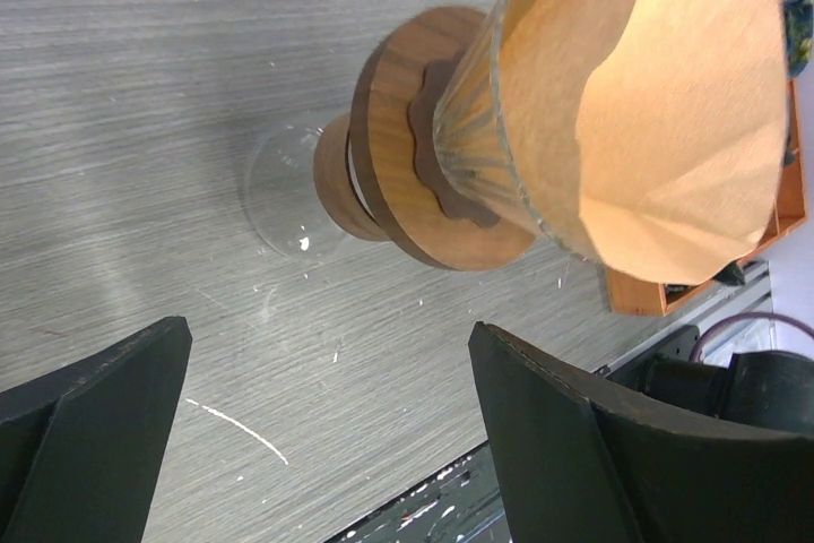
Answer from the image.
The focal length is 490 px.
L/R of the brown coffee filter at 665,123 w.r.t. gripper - right
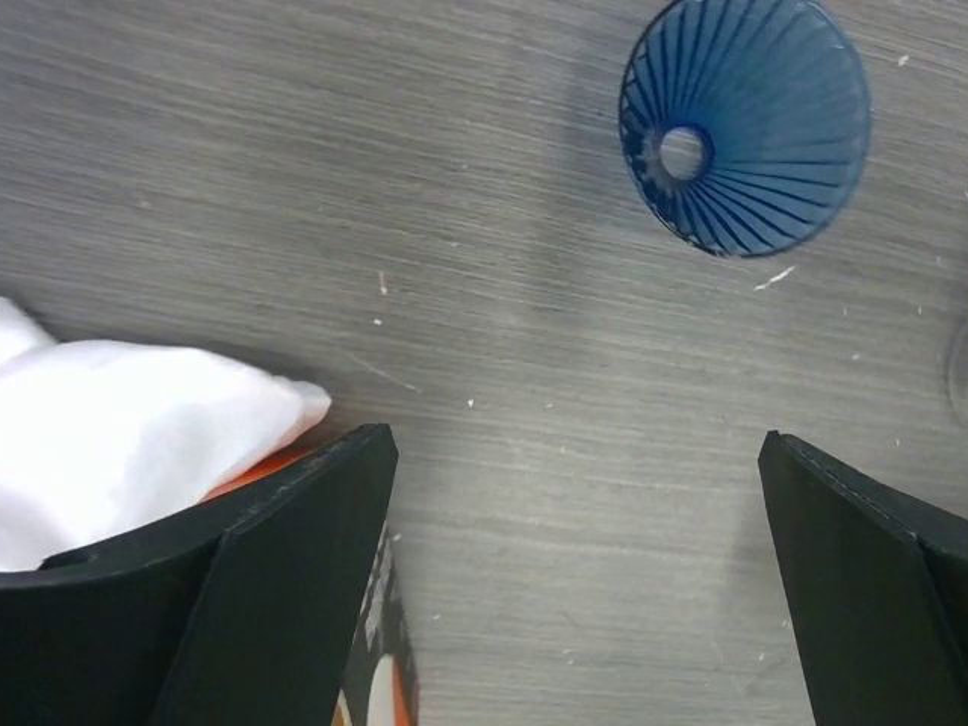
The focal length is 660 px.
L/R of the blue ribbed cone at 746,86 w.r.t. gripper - right
